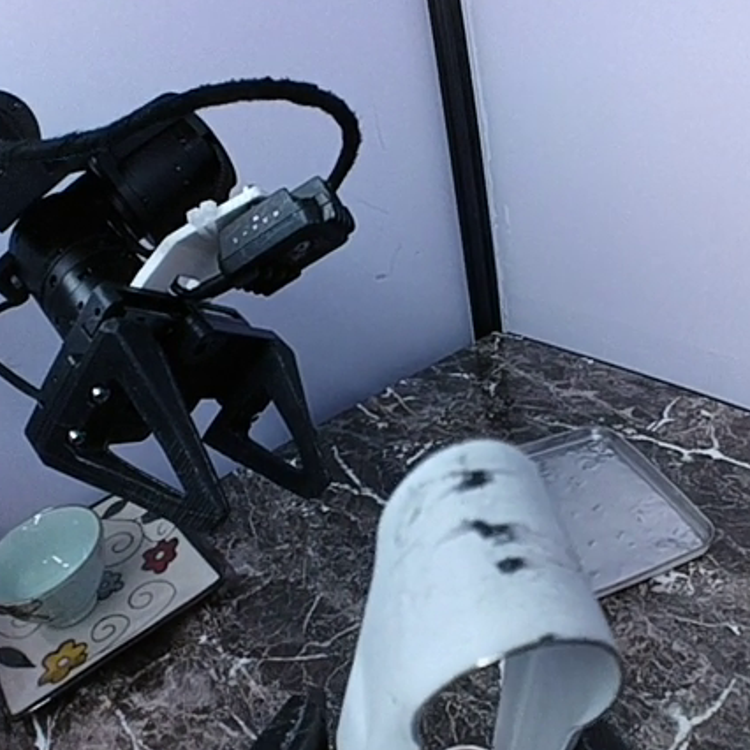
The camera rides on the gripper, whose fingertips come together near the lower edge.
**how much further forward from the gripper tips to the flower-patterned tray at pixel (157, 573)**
29.0cm.

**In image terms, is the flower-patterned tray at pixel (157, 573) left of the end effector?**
Yes.

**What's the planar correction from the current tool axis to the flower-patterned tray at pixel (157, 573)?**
Left by 23.3cm; down by 22.7cm.

